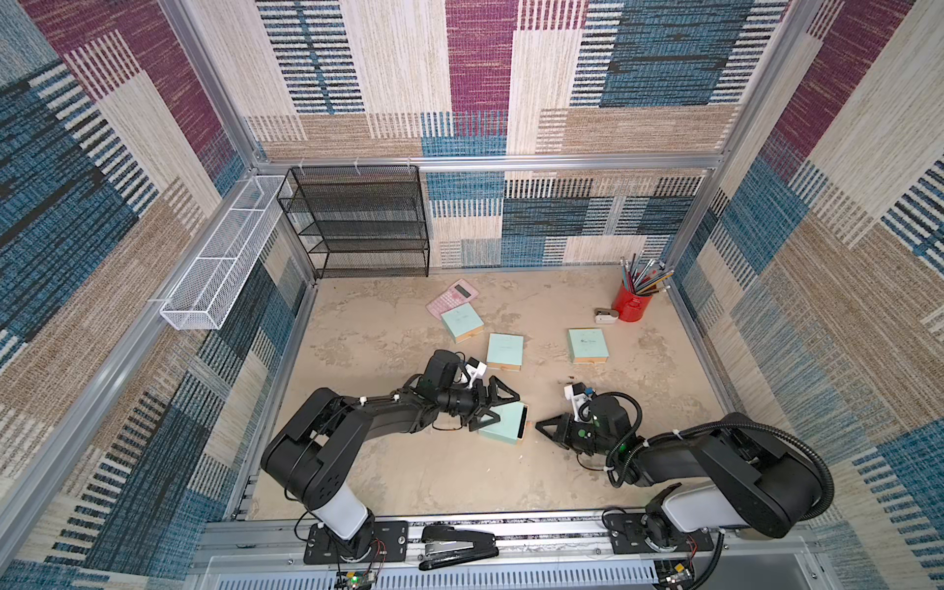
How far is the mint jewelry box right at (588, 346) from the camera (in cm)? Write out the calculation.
Actual size ≈ 10.2 cm
Endpoints: (588, 328), (588, 365)
Size in pixels = 365 − 328 = 37 px
Focal length ≈ 370 px
Depth = focal length × actual size ÷ size in pixels = 370 × 10.2 ÷ 37 = 102.0 cm
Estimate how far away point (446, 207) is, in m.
1.089
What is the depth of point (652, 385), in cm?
97.0
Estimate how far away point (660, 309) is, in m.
1.129
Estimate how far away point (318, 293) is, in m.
1.188
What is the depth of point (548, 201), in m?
1.087
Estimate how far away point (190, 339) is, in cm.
74.0
